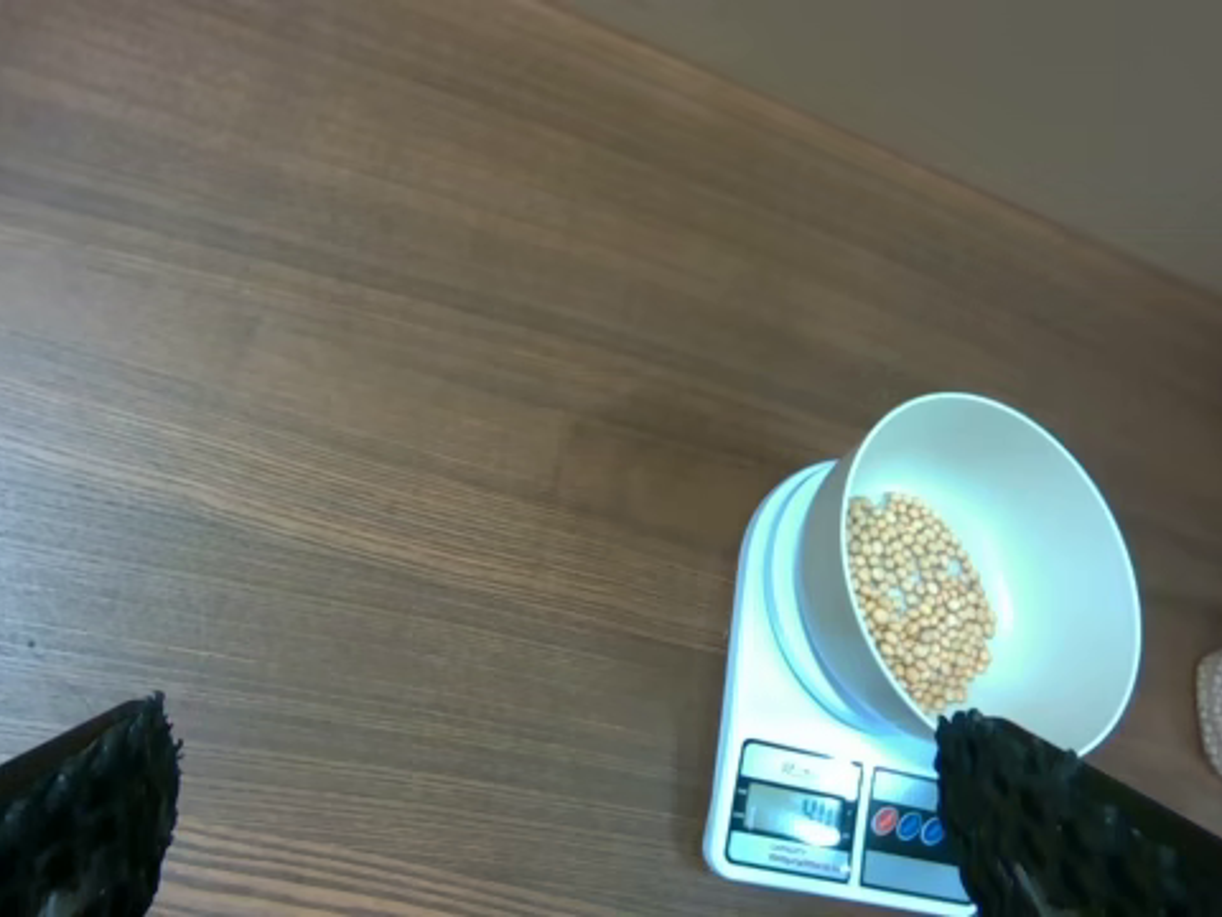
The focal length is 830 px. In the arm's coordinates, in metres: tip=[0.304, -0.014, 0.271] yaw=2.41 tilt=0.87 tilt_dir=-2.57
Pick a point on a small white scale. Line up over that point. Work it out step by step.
Small white scale: at (821, 826)
Going straight down, the gripper lands at: (370, 771)
Offset right in the picture ≈ 0.208 m
Offset up in the picture ≈ -0.022 m
Picture right, in the arm's axes = (cos(yaw), sin(yaw)) = (cos(2.41), sin(2.41)) = (-0.744, 0.668)
Picture up, in the arm's axes = (-sin(yaw), cos(yaw)) = (-0.668, -0.744)
Move = offset right · picture right + offset up · picture up = 0.208 · (-0.744, 0.668) + (-0.022) · (-0.668, -0.744) = (-0.140, 0.155) m
Goal = tip + move = (0.304, -0.014) + (-0.140, 0.155) = (0.164, 0.141) m
Distance to move = √((-0.140)² + 0.155²) = 0.209 m
Lined up already (within 0.02 m)? 0.209 ≥ 0.02, so no
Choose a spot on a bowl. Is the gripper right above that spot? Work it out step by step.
Bowl: at (958, 449)
Going straight down, the gripper lands at: (370, 771)
Offset right in the picture ≈ 0.270 m
Offset up in the picture ≈ 0.155 m
Picture right, in the arm's axes = (cos(yaw), sin(yaw)) = (cos(2.41), sin(2.41)) = (-0.744, 0.668)
Picture up, in the arm's axes = (-sin(yaw), cos(yaw)) = (-0.668, -0.744)
Move = offset right · picture right + offset up · picture up = 0.270 · (-0.744, 0.668) + 0.155 · (-0.668, -0.744) = (-0.304, 0.065) m
Goal = tip + move = (0.304, -0.014) + (-0.304, 0.065) = (0.000, 0.051) m
Distance to move = √((-0.304)² + 0.065²) = 0.311 m
Lined up (within 0.02 m)? 0.311 ≥ 0.02, so no
